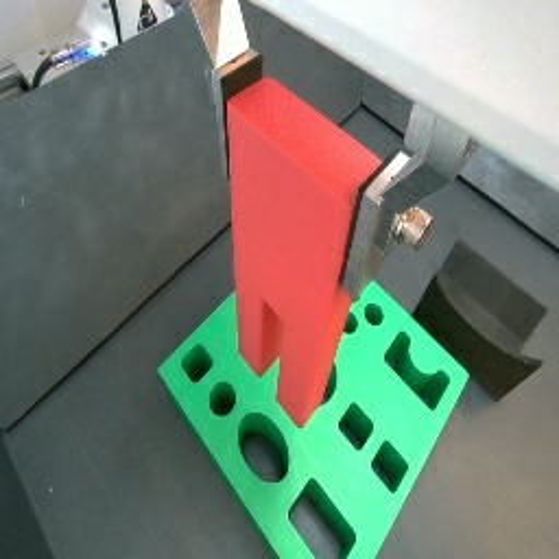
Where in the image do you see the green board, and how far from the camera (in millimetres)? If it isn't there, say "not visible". column 193, row 361, 371 millimeters
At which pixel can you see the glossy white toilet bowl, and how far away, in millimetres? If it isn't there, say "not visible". not visible
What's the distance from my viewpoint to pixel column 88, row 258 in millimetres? 386 millimeters
